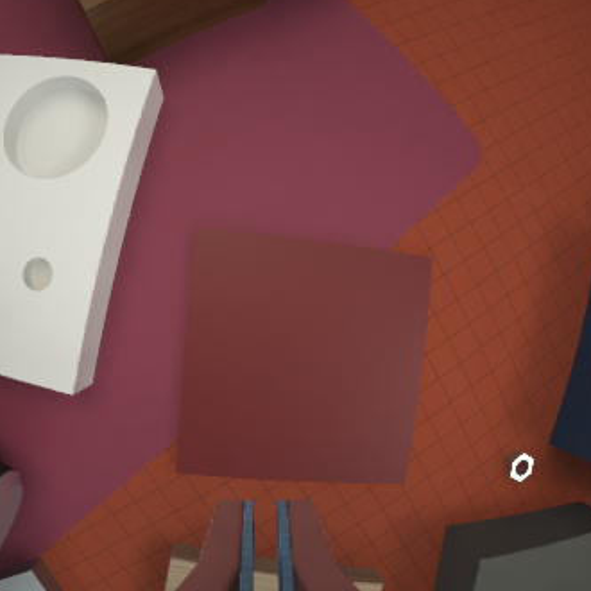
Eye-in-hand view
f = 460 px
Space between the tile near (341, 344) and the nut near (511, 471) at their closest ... 6 centimeters
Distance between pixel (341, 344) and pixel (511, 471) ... 11 centimeters
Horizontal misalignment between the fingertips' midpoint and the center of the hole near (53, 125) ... 14 centimeters
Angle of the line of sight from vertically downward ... 9°
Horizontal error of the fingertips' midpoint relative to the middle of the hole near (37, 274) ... 10 centimeters
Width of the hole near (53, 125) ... 4 centimeters
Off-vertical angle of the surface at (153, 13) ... 0°
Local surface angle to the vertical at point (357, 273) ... 90°
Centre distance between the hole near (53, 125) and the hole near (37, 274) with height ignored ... 6 centimeters
